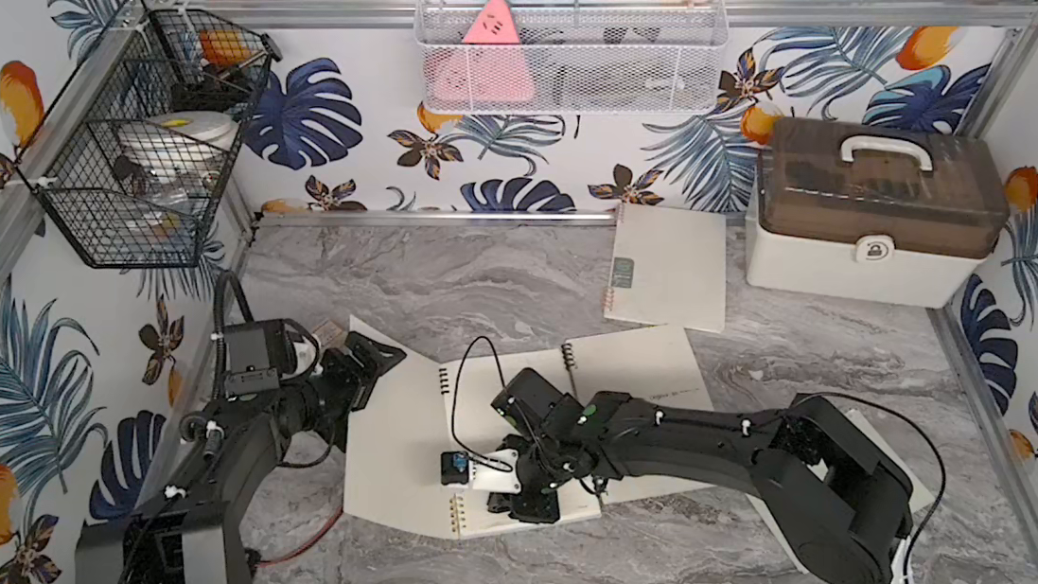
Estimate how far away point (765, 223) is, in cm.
103.8
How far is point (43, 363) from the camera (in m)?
0.78
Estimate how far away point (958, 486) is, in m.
0.94
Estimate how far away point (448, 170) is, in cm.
120.9
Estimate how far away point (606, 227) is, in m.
1.23
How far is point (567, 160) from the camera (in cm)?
118.5
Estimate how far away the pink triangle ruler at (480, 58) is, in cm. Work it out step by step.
True span ≈ 11.3 cm
Opposite edges: (480, 12), (480, 104)
Span in the image = 104 − 12 = 92 px
Focal length ≈ 710 px
Depth = focal length × true span / span in the image = 710 × 11.3 / 92 = 87.2 cm
